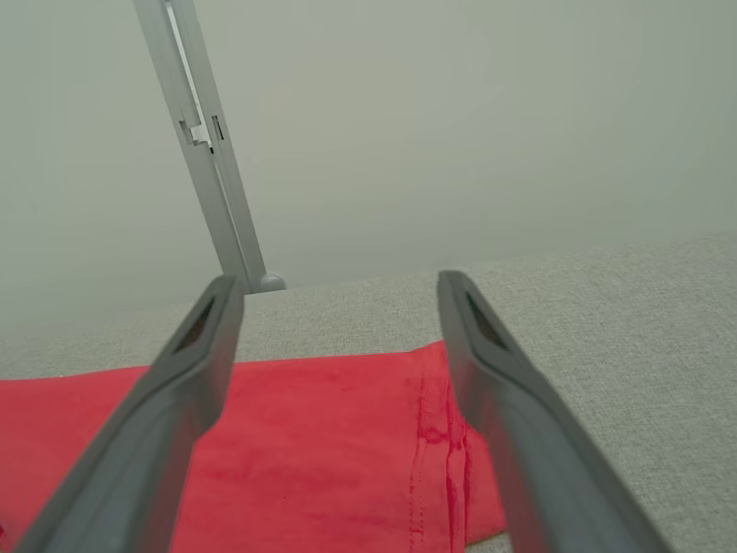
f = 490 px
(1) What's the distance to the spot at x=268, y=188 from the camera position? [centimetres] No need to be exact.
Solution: about 71 centimeters
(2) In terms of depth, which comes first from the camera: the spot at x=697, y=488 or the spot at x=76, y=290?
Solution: the spot at x=697, y=488
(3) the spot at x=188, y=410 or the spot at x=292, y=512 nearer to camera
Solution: the spot at x=188, y=410
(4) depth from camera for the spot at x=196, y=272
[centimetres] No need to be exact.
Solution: about 77 centimeters
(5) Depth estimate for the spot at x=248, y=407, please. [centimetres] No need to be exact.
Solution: about 28 centimeters
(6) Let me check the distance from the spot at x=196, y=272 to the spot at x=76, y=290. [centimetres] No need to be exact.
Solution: about 22 centimeters
